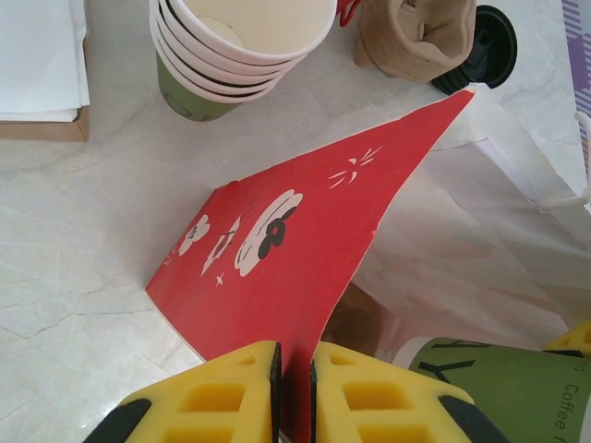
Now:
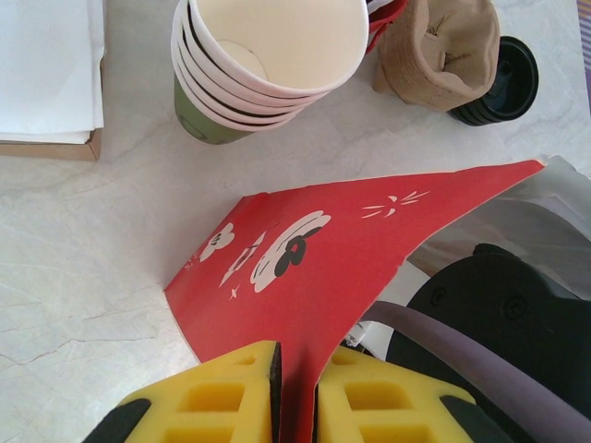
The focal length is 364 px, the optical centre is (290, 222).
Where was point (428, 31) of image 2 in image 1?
[406, 3]
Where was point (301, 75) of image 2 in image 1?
[278, 46]
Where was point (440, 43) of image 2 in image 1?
[418, 15]
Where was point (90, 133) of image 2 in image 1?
[78, 111]
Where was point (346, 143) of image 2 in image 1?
[330, 117]
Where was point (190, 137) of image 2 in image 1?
[176, 115]
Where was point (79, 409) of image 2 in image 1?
[83, 378]
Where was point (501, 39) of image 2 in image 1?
[478, 8]
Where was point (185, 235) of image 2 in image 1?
[176, 211]
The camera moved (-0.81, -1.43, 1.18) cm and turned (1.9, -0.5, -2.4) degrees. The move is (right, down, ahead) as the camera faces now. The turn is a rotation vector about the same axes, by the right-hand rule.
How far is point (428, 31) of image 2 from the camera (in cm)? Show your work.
In image 1: (406, 3)
Lens distortion: small
Corrected for the turn = (406, 3) rotated by (-1.9, 0.5, 2.4) degrees = (416, 24)
Shift in x = 416 - 428 = -12 px
Pixels from centre = 416 - 290 = 126 px
Depth = (focal length × move right - pixels from centre × move ahead) / shift = (364 × (-0.81) - 126 × 1.18) / (-12) = (-294.84 - 148.68) / (-12) = -443.52 / (-12) = 37.0 cm
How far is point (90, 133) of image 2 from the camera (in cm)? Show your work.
In image 1: (78, 111)
Lens distortion: small
Corrected for the turn = (78, 111) rotated by (-1.9, 0.5, 2.4) degrees = (89, 116)
Shift in y = 116 - 133 = -17 px
Pixels from centre = 116 - 222 = -106 px
Depth = (focal length × move down - pixels from centre × move ahead) / shift = (364 × (-1.43) - (-106) × 1.18) / (-17) = (-520.52 - (-125.08)) / (-17) = -395.44 / (-17) = 23.3 cm
